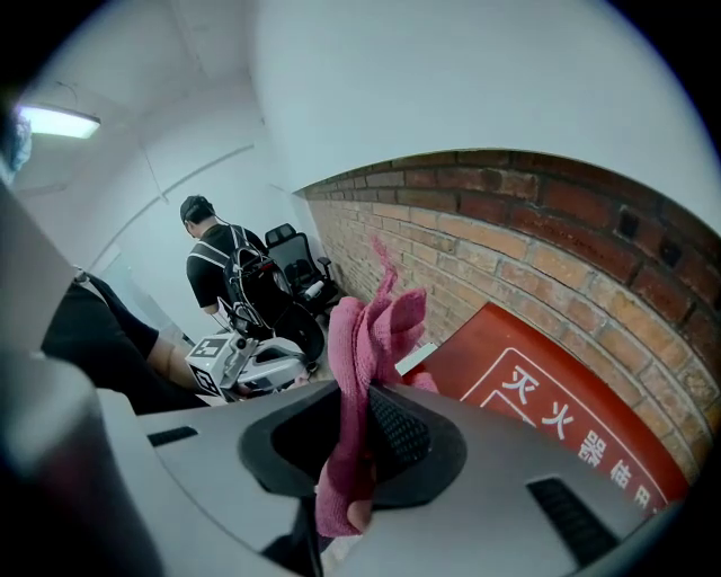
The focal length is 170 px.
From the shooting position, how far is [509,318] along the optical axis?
12.2 cm

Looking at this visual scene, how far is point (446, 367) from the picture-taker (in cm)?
11.6

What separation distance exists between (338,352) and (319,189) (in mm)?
1461

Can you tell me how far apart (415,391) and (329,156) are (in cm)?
67.1

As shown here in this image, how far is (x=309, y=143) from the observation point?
22.83 inches

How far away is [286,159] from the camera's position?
111.0 centimetres

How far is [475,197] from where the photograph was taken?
0.938ft

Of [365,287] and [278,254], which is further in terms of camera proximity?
[278,254]

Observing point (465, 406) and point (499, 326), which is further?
point (499, 326)

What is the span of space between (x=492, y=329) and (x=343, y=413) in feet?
0.440

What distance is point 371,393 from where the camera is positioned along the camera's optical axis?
9.2cm

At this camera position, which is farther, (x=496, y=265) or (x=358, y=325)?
(x=496, y=265)

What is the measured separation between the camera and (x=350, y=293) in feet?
5.992

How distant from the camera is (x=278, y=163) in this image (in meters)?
1.505

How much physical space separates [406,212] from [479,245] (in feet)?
0.871

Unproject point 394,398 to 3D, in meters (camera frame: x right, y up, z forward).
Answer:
(0.019, -0.053, 0.079)

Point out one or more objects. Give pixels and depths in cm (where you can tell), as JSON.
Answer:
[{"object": "person", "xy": [220, 265]}, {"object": "box lid", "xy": [541, 418]}, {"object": "cloth", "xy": [377, 339], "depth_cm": 10.2}]

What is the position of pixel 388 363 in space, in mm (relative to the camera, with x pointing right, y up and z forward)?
(20, -43, 104)
